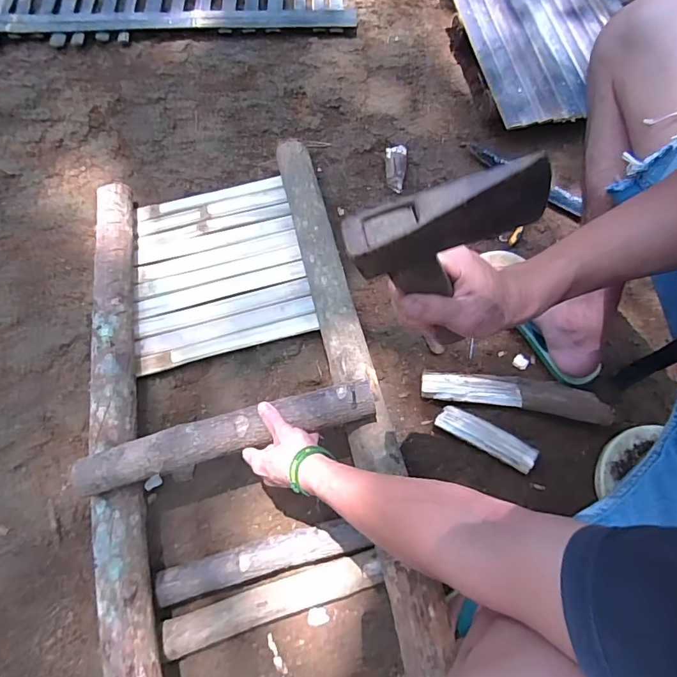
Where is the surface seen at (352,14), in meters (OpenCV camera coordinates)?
(0.033, -0.754, 0.993)

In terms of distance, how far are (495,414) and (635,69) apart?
50.1 cm

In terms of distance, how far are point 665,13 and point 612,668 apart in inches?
22.89

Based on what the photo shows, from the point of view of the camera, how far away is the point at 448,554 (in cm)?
34.3

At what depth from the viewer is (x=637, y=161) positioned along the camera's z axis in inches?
19.16

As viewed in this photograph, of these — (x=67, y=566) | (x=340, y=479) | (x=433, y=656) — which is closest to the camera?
(x=340, y=479)

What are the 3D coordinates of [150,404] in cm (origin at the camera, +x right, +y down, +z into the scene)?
(-30.4, 10.3, 76.9)

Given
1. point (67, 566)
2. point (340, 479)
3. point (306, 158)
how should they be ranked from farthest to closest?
point (306, 158)
point (67, 566)
point (340, 479)

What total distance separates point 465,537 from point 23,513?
0.69 m

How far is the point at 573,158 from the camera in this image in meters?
0.89

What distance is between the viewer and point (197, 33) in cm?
101.1

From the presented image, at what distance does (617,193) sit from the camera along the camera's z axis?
1.735ft

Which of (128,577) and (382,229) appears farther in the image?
(128,577)

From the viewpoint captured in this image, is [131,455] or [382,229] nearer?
[382,229]

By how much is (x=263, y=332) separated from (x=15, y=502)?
17.50 inches

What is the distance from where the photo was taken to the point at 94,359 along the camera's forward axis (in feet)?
2.35

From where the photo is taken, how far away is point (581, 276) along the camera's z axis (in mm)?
385

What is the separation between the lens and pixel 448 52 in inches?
38.75

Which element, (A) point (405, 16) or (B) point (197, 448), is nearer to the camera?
(B) point (197, 448)

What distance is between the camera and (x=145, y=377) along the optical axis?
30.46 inches

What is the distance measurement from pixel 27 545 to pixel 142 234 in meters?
0.52

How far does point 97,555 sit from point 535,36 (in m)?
1.17

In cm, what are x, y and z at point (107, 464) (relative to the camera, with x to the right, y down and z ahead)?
(-29.2, 15.5, 60.9)
